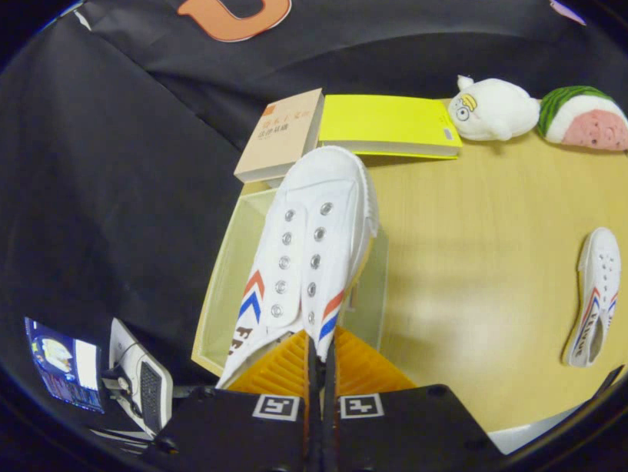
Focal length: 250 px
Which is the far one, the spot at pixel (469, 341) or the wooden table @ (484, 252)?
The wooden table @ (484, 252).
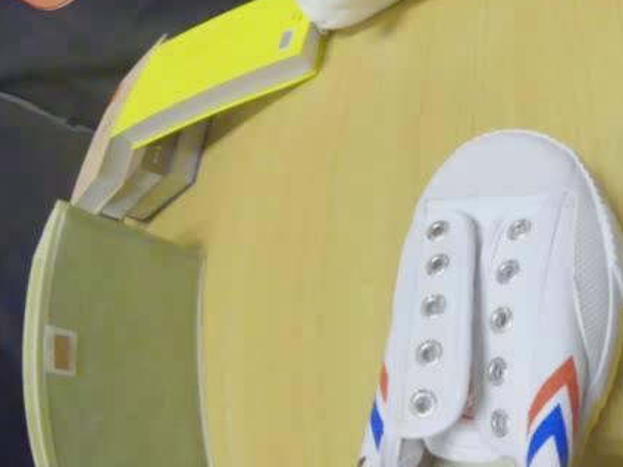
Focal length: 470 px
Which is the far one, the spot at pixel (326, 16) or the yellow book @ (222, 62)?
The yellow book @ (222, 62).
